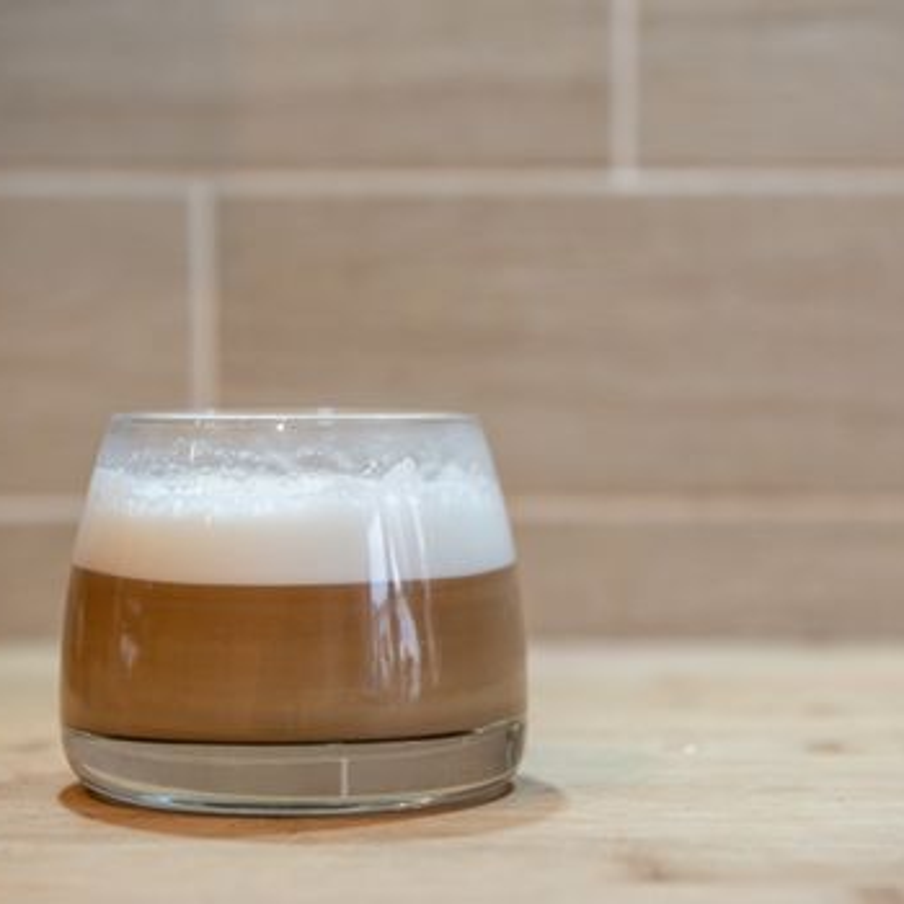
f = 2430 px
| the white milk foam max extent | 8.3 cm |
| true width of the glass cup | 8.8 cm |
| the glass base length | 8.7 cm |
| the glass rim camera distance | 47.4 cm |
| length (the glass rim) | 7.0 cm |
